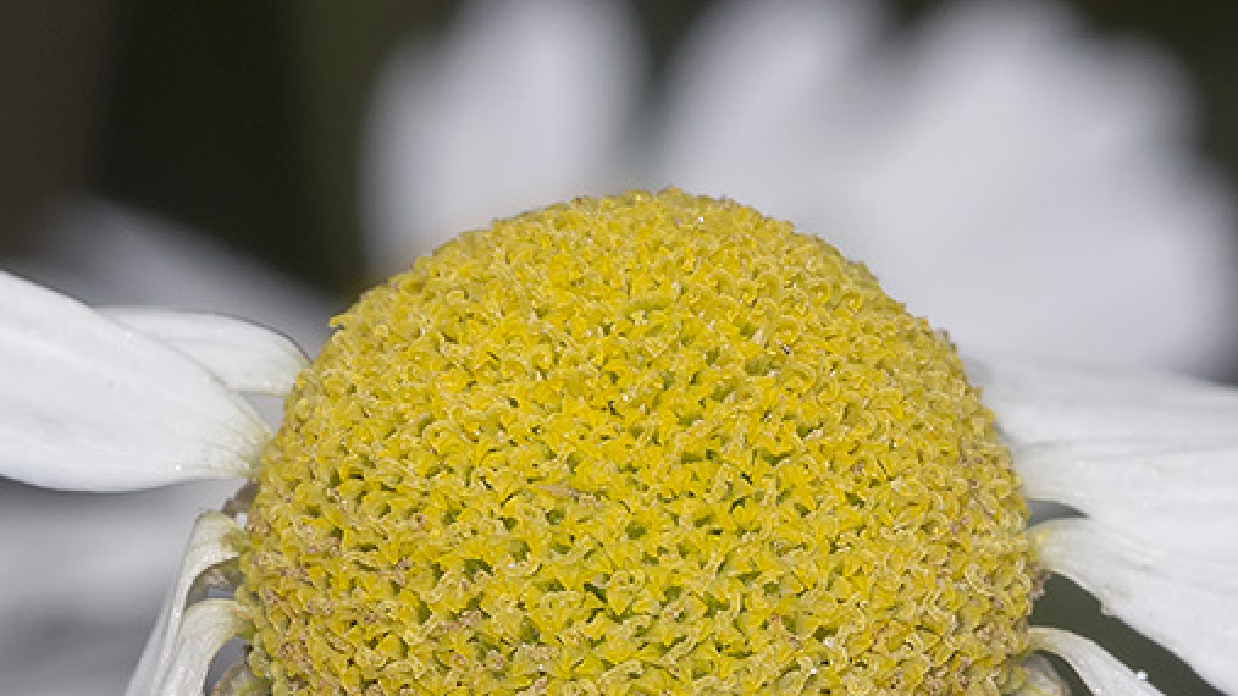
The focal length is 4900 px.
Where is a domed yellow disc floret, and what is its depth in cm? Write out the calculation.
Pixel: (643, 543)
Endpoints: (255, 501), (1034, 577)
Apparent size = √((1034 − 255)² + (577 − 501)²) = 783 px
True size ≈ 1.3 cm
Depth = focal length × true size ÷ apparent size = 4900 × 1.3 ÷ 783 = 8.1 cm
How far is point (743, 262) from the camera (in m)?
0.09
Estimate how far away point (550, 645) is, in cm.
8.2
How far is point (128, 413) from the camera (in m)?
0.09
